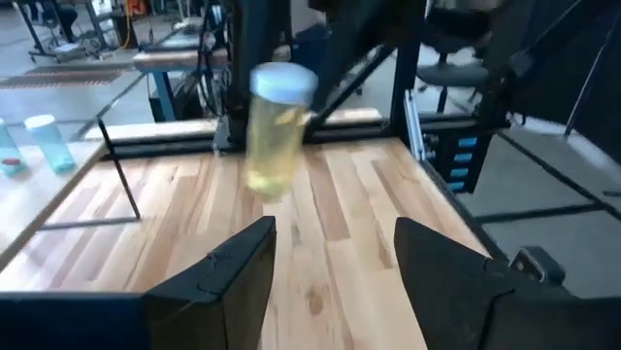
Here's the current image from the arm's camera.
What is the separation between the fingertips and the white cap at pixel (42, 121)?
approximately 402 mm

